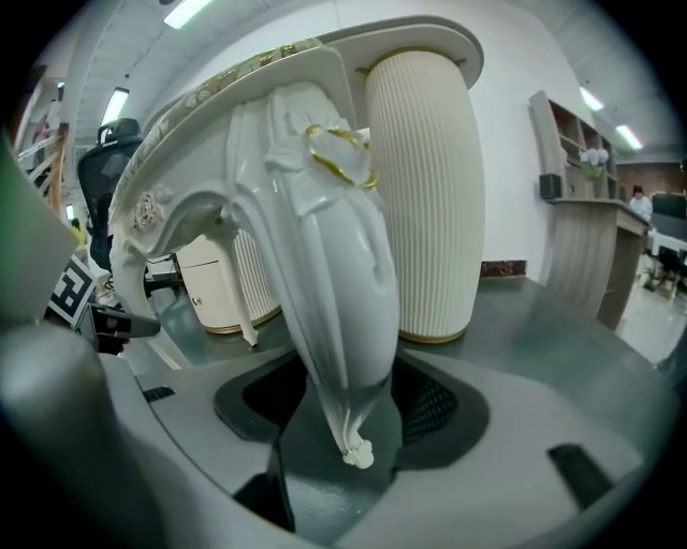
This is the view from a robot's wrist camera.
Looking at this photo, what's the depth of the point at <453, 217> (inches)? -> Roughly 10.5 inches from the viewpoint.
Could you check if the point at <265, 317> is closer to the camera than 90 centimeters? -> Yes.
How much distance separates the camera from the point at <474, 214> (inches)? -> 10.7 inches, roughly.
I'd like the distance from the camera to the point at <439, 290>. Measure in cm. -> Approximately 32.1 centimeters.
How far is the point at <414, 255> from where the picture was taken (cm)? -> The depth is 31.5 centimeters.
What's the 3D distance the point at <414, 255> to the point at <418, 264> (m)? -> Close to 0.020 meters.
